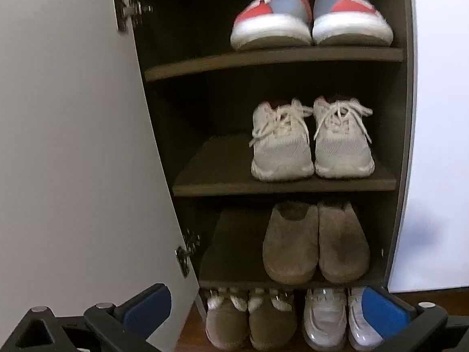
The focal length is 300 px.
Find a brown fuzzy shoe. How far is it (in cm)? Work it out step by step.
Pixel: (344, 251)
Edge pixels: (319, 243), (367, 242)
Size in pixels = √((367 - 319)² + (243 - 242)²) = 48 px
True size ≈ 9.8 cm
Depth = focal length · true size / size in pixels = 300 · 9.8 / 48 = 61.2 cm
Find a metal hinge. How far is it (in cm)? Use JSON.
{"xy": [121, 17], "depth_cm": 30.7}
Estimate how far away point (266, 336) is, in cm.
58.5
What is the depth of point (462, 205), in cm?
42.8
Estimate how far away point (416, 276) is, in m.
0.528
